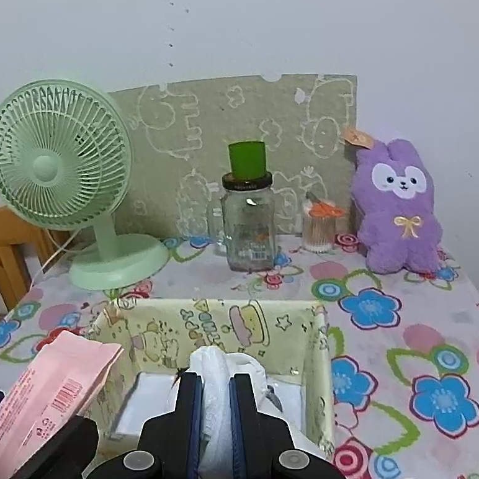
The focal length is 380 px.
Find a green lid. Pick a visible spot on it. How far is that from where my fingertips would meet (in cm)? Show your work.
Where the fingertips would meet: pixel (216, 394), depth ≈ 12.9 cm
Green lid: pixel (248, 162), depth ≈ 49.8 cm
Forward = object depth − fingertip depth = 49.8 − 12.9 = 36.9 cm
Right of the fingertips ≈ 4.7 cm
Down from the fingertips ≈ -20.9 cm
Distance = √(forward² + right² + down²) = √(36.9² + 4.7² + (-20.9)²) = 42.7 cm
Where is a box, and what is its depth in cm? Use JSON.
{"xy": [159, 333], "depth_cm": 35.6}
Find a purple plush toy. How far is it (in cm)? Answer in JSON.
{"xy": [400, 229], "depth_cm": 50.0}
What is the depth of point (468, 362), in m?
0.352
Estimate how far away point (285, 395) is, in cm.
34.4
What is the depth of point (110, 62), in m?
0.559
